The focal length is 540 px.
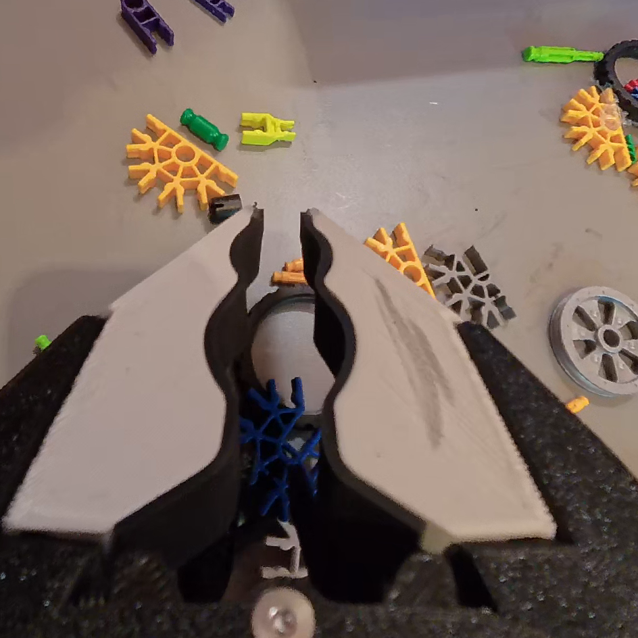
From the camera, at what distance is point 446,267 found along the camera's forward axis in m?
0.189

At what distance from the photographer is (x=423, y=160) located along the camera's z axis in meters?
0.206

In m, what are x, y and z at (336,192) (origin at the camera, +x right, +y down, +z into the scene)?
(0.006, -0.047, 0.193)

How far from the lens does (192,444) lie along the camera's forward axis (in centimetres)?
7.4

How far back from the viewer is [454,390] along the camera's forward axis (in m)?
0.085

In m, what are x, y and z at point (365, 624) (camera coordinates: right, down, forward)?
(0.004, 0.028, 0.054)

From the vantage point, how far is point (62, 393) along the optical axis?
80mm

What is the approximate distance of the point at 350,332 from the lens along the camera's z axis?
0.313 feet

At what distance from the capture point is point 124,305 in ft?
0.319

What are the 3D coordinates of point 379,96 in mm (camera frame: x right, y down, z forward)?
(24, -89, 209)

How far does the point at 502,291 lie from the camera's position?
0.648 feet

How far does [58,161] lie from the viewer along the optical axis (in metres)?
0.171
